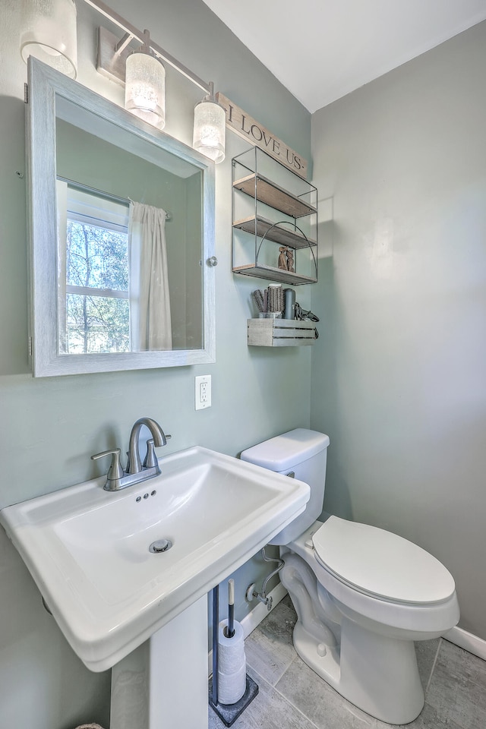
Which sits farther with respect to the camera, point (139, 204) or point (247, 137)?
point (247, 137)

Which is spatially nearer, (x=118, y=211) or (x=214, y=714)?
(x=118, y=211)

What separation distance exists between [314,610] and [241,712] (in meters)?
0.43

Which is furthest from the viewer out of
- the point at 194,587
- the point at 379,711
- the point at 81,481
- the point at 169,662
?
the point at 379,711

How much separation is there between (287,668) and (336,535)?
0.55 metres

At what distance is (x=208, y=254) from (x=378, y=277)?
878 mm

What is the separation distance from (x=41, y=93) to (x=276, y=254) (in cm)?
105

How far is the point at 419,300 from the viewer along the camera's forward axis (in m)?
1.41

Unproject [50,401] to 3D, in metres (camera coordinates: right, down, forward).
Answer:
(-0.50, 0.10, 0.81)

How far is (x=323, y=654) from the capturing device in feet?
4.08

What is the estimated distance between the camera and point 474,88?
1.25 metres

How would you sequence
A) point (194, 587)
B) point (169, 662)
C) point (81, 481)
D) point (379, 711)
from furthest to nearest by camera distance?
point (379, 711) → point (81, 481) → point (169, 662) → point (194, 587)

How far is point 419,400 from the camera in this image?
1.42 m

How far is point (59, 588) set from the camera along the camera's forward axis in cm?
52

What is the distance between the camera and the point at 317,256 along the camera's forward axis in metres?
1.75

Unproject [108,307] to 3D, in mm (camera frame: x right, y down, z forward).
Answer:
(-380, -163, 885)

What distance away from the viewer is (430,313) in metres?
1.38

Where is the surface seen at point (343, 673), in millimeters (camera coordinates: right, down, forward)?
(368, 1132, 1141)

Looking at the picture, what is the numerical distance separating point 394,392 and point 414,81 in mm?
1401

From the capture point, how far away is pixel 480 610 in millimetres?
1295

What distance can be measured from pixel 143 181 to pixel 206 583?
3.53ft

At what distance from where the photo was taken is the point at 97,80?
86 centimetres

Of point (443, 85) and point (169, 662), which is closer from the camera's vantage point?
point (169, 662)
